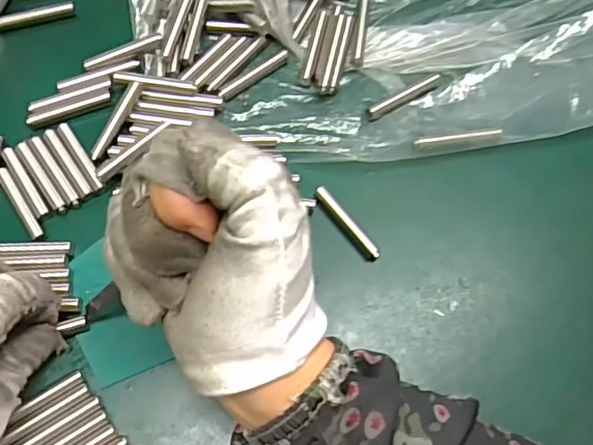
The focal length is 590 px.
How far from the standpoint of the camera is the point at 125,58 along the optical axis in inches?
13.77

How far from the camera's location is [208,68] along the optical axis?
0.35 m

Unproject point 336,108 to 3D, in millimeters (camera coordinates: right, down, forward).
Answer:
(22, -64, 346)

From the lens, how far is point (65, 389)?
0.27 m

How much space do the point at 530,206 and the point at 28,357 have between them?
26.9 cm

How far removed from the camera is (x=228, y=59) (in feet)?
1.16

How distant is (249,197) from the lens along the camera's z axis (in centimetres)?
17.7

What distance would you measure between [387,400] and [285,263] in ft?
0.18

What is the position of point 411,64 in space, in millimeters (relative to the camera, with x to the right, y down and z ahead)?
(66, -90, 356)

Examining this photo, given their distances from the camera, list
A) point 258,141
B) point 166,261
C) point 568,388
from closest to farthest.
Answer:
point 166,261 → point 568,388 → point 258,141

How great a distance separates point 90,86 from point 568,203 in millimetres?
275

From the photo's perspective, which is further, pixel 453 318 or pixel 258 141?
pixel 258 141

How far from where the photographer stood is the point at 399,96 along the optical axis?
34.6cm

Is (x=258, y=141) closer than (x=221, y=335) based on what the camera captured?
No

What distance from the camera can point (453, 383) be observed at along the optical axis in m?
0.28

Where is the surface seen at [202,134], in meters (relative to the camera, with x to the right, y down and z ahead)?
(-0.029, -0.027, 0.183)

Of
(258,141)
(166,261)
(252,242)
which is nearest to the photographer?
(252,242)

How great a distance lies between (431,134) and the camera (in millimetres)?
334

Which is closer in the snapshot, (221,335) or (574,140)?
(221,335)

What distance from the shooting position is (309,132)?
336 millimetres

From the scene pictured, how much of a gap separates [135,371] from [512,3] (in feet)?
1.01

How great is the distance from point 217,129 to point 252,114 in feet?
0.53

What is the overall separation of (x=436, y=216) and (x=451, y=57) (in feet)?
0.32
